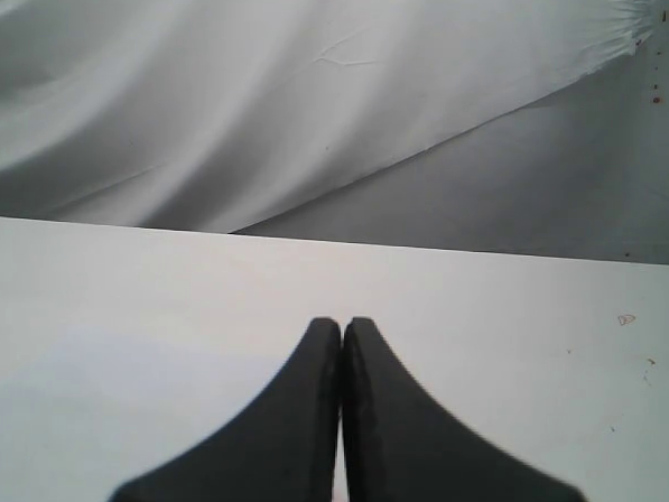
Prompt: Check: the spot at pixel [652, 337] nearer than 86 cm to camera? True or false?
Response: true

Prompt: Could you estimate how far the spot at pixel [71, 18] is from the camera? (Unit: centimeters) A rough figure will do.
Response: 104 cm

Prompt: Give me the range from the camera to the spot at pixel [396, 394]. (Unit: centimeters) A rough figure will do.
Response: 8 cm

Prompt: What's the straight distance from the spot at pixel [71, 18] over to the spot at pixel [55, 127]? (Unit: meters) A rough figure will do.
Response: 0.23 m

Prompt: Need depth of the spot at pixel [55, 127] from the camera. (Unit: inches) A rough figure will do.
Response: 45 in

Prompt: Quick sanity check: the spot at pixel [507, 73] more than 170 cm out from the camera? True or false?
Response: false

